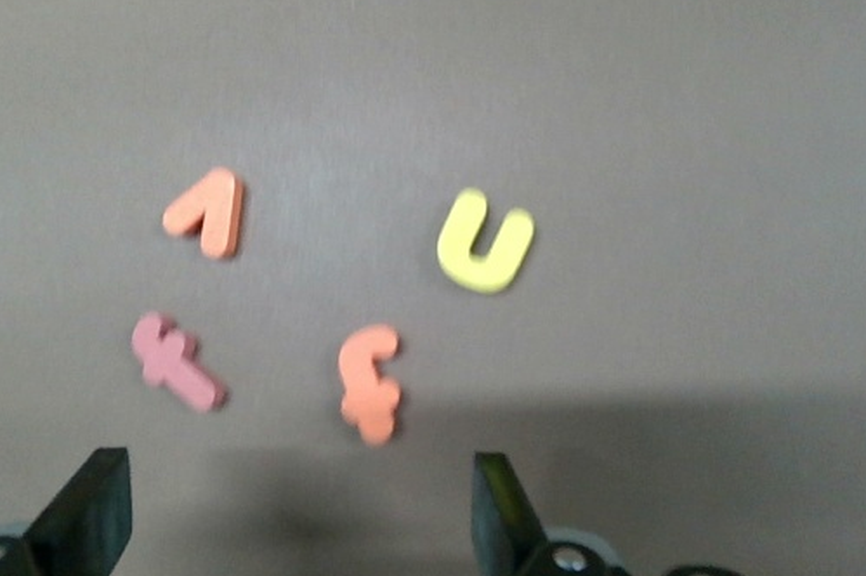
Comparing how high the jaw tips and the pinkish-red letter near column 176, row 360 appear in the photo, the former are lower.
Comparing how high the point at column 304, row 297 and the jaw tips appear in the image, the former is higher.
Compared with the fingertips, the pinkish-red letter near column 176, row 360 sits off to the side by 4.2cm to the left.
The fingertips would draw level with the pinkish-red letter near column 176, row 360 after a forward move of 4.1cm.
